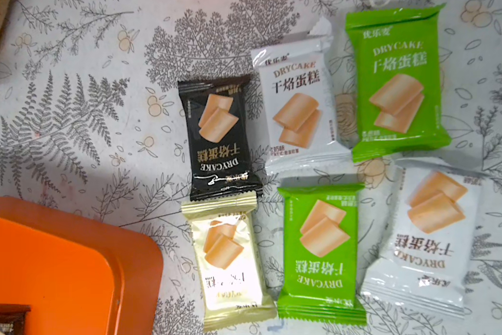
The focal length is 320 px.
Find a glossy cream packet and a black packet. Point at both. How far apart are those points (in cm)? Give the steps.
Glossy cream packet: pixel (235, 299), depth ≈ 21.8 cm
Black packet: pixel (220, 159), depth ≈ 22.1 cm
Difference across the image ≈ 8.9 cm
Depth difference = 22.1 - 21.8 = 0.3 cm
Total distance = √(difference across the image² + depth difference²) = √(8.9² + 0.3²) = 8.9 cm
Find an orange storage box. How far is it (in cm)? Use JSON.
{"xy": [0, 249], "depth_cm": 29.8}
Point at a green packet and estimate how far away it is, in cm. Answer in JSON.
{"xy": [394, 36], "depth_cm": 19.1}
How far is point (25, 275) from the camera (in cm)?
28.8
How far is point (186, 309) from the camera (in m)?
0.24
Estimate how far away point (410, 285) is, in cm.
19.0
